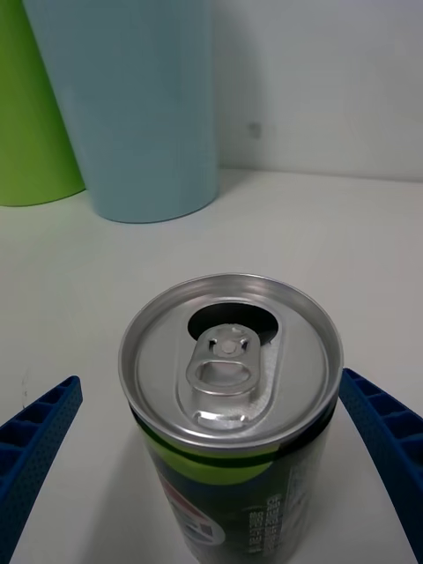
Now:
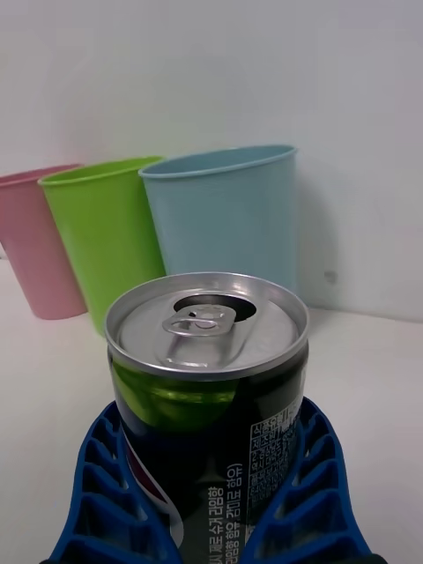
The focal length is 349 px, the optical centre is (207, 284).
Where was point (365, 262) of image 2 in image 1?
[290, 107]
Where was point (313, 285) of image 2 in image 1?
[236, 142]
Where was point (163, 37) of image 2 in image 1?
out of view
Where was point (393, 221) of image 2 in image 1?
[320, 50]
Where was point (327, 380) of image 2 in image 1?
[245, 223]
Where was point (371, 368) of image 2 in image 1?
[291, 212]
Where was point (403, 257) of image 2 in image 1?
[329, 97]
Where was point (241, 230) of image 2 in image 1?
[136, 21]
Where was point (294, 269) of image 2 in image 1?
[210, 102]
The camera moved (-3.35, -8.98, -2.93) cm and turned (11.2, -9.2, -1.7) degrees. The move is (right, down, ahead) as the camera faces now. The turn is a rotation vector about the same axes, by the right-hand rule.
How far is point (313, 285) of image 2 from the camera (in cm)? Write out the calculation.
Match in image 1: (236, 142)
Lens distortion: small
With the camera's turn undone = (236, 142) rotated by (-11.2, 9.2, 1.7) degrees = (294, 216)
Shift in y = 216 - 285 = -69 px
Pixels from centre = 216 - 284 = -68 px
Depth = (focal length * move down - pixels from centre * move ahead) / shift = (349 * (-8.98) - (-68) * (-2.93)) / (-69) = (-3134.02 - 199.24) / (-69) = -3333.26 / (-69) = 48.3 cm
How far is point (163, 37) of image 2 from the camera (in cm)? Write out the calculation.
Match in image 1: out of view, so can't triangulate
Depth by eye: about 42.4 cm
